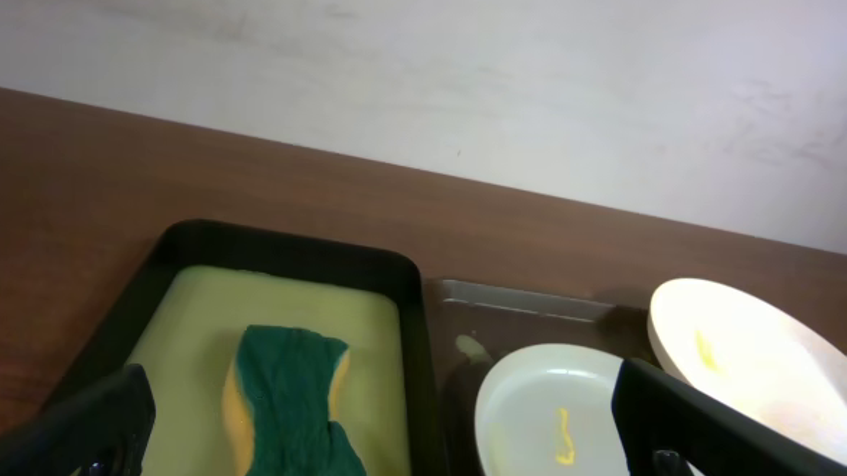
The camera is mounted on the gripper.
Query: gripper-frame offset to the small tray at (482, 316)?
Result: Right: 81 mm, then down: 173 mm, then forward: 248 mm.
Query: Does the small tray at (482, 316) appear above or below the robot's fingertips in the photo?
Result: Above.
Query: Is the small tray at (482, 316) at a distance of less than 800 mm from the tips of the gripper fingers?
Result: Yes.
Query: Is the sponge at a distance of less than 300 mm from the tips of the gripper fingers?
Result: Yes.
